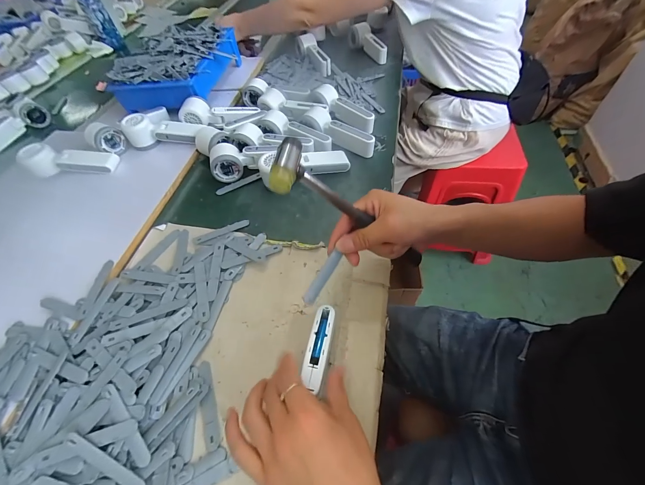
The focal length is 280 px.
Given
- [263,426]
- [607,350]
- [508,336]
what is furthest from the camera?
[508,336]

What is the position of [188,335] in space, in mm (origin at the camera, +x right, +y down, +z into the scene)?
(-173, 120, 360)

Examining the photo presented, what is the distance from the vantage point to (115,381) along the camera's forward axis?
318 millimetres

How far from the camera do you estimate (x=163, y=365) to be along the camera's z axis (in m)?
0.34

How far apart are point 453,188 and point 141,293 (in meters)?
0.90

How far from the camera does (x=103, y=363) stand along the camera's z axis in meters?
0.33

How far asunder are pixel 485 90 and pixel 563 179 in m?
0.96

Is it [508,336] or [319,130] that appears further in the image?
[319,130]

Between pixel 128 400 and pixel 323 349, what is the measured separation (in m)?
0.22

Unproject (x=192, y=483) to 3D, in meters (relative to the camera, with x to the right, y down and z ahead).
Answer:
(-0.131, 0.244, 0.283)

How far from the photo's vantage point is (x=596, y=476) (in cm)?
28.3

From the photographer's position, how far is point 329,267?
325 mm

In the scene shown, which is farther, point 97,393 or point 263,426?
point 97,393

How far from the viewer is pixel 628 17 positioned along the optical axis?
111.5cm

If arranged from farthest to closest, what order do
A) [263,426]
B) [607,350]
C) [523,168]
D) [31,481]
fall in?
[523,168] → [607,350] → [31,481] → [263,426]

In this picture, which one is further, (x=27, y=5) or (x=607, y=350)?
(x=27, y=5)

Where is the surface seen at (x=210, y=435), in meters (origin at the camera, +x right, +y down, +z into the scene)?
(-0.123, 0.211, 0.308)

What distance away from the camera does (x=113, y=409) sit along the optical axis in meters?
0.30

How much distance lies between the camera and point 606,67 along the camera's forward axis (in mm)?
1212

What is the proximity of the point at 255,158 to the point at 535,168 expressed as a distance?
1355mm

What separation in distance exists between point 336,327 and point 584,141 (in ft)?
5.67

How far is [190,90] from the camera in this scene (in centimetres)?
59.2

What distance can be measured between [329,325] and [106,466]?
263 millimetres
